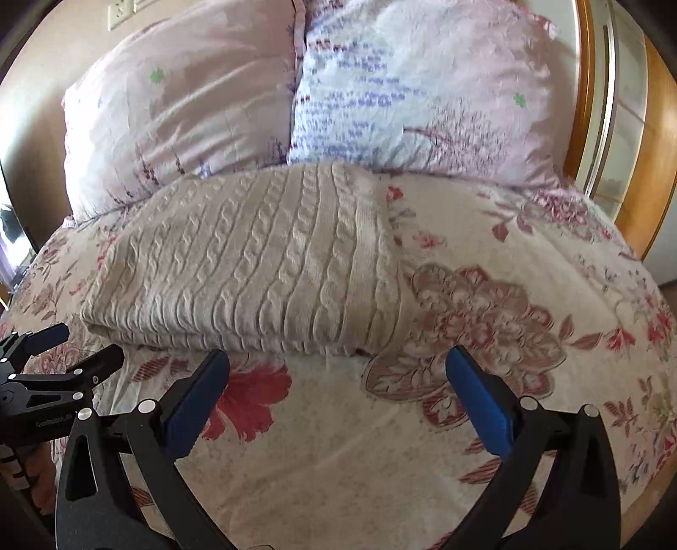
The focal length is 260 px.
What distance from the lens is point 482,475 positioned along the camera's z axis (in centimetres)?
8.3

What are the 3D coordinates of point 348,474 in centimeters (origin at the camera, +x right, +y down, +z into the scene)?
(0.5, 9.1, 9.4)

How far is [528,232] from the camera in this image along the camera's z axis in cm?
22.3

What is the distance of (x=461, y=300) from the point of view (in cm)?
16.9

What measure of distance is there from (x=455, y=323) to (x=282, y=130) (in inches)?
12.73

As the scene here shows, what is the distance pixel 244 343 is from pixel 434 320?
0.390ft

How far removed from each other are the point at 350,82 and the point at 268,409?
0.338m

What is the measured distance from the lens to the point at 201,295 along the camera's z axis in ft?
0.430

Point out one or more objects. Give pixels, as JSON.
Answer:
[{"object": "socket", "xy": [123, 13]}]

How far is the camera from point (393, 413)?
116mm

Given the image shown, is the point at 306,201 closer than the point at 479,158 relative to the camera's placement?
Yes

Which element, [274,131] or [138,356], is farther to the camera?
[274,131]

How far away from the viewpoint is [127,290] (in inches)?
5.79

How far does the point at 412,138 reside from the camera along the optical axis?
272 millimetres

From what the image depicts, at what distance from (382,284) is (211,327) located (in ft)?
0.306

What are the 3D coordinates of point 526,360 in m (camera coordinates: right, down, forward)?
(0.119, 0.054, 0.127)

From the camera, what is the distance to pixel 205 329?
129 mm

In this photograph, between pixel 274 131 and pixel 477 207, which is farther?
pixel 274 131
